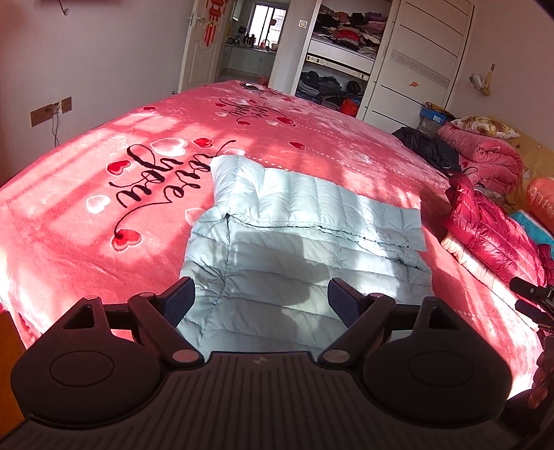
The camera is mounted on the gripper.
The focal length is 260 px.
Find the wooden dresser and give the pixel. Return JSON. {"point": null}
Depth of the red blanket @ <104, 194> from the viewer? (Unit: metres) Return JSON. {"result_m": 0.382}
depth of point <400, 111>
(Unit: metres) Return JSON. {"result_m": 2.167}
Could you check if point <181, 231> is closer to the camera than 0.3 metres? Return JSON. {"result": false}
Do you have the pale blue jacket in sight? Return JSON. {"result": true}
